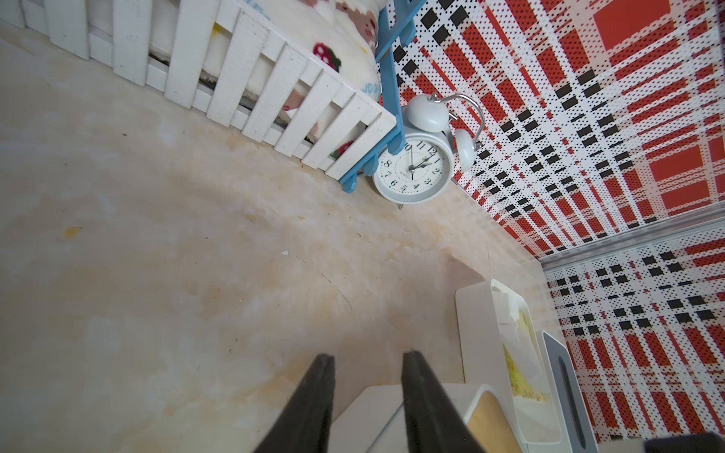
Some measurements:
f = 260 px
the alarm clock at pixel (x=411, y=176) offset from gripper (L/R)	Right: 2 inches
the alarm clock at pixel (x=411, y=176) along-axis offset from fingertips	10 inches
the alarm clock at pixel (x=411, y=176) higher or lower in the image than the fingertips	Higher
